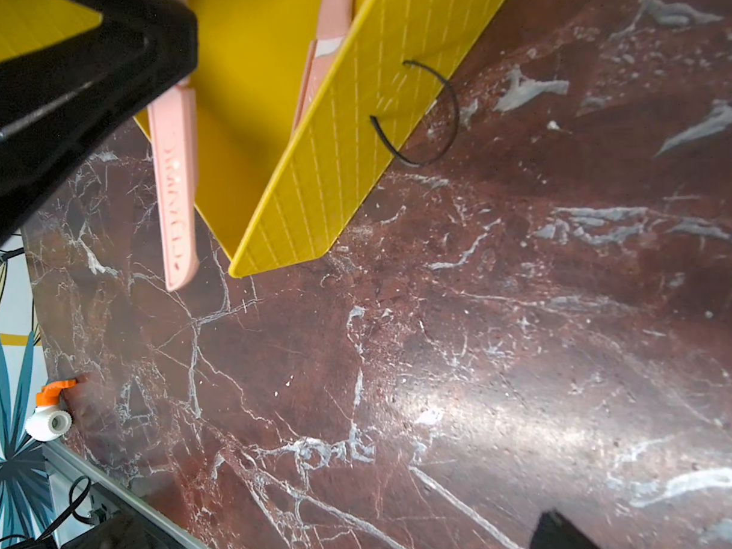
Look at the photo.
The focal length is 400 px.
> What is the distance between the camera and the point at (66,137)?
about 9.8 cm
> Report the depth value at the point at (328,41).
about 20.0 cm
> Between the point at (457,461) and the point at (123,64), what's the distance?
about 20.2 cm
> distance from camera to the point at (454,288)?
about 19.2 cm
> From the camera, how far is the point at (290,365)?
about 26.0 cm
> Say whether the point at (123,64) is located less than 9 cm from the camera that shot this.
nope
